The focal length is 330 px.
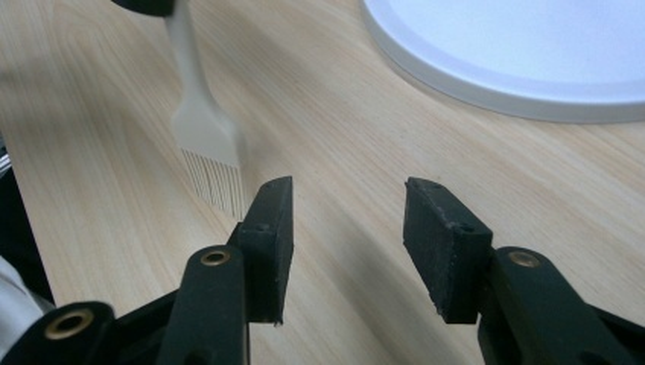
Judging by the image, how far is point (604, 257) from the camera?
11.7cm

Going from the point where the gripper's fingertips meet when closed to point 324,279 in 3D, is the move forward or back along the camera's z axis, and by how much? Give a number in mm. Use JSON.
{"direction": "forward", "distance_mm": 19}

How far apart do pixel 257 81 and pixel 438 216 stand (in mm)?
141

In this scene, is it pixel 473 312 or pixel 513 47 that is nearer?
pixel 473 312

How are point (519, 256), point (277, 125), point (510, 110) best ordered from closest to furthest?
point (519, 256)
point (510, 110)
point (277, 125)

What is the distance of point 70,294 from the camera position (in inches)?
5.81

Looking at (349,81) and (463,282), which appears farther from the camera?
(349,81)

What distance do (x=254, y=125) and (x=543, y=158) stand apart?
0.435 feet

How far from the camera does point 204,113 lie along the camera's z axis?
0.118 metres

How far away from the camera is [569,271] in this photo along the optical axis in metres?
0.117

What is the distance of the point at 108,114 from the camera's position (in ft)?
0.635

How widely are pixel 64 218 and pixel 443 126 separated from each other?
7.55 inches

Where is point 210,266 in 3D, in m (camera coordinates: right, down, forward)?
(-0.021, 0.016, 0.062)

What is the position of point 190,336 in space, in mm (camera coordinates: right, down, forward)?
(-19, 22, 47)

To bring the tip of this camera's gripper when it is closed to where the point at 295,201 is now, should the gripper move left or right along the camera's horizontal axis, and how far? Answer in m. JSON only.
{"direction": "left", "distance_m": 0.020}

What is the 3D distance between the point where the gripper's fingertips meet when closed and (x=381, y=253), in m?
0.032

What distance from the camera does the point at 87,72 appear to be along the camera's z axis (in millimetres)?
215

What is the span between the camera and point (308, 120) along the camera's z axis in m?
0.166

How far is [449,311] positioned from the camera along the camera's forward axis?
73 mm

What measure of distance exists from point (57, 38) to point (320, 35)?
198 mm

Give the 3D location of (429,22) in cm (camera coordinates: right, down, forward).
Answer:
(5.5, -8.1, 16.7)

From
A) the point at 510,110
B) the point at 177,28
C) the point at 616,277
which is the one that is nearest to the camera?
the point at 177,28

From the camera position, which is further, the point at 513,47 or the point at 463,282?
the point at 513,47

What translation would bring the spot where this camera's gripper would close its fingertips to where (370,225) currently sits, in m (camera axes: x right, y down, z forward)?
(0.011, 0.012, 0.025)

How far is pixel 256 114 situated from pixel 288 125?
20 millimetres

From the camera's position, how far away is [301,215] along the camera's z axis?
145 mm
